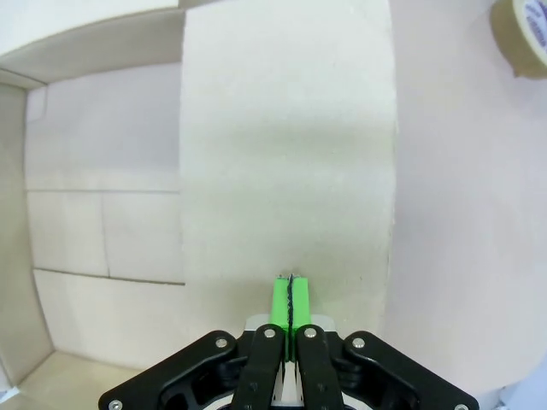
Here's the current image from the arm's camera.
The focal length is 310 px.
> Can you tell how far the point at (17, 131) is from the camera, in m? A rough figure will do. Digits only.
0.26
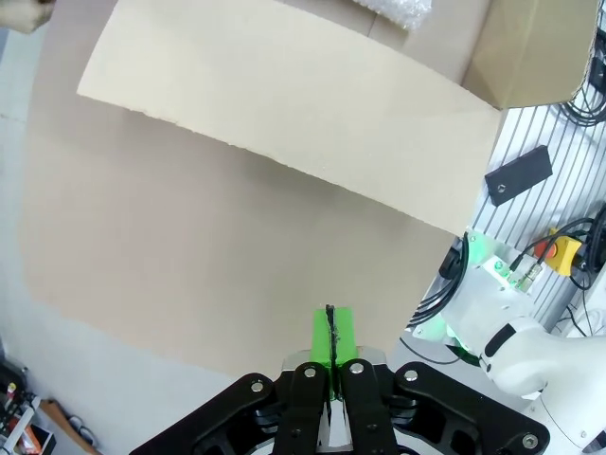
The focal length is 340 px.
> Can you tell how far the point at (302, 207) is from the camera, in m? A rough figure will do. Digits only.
0.40
